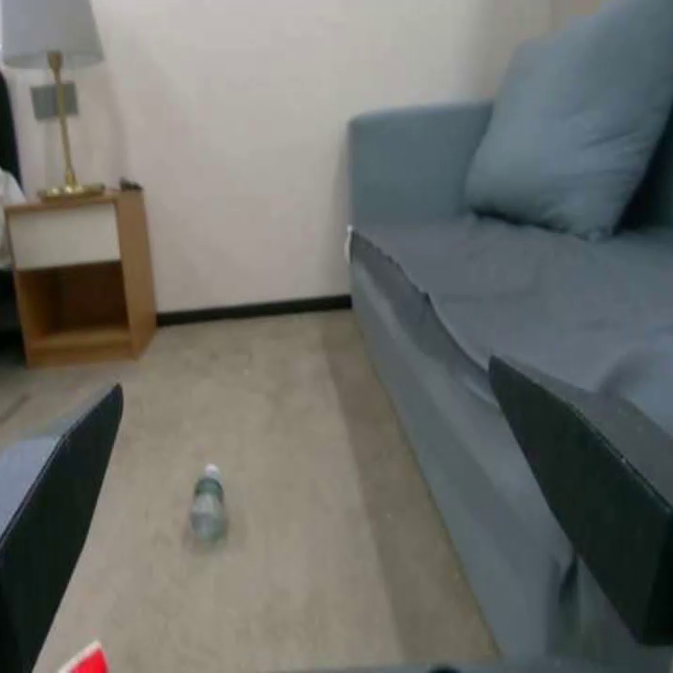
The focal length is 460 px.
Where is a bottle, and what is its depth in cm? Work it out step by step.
Position in the image: (207, 506)
Endpoints: (208, 465), (208, 542)
Size in pixels = 542 - 465 = 77 px
Actual size ~ 14.3 cm
Depth = focal length * actual size / size in pixels = 460 * 14.3 / 77 = 85.4 cm
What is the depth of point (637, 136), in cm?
98.8
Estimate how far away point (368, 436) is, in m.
1.062
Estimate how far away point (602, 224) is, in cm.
100.5
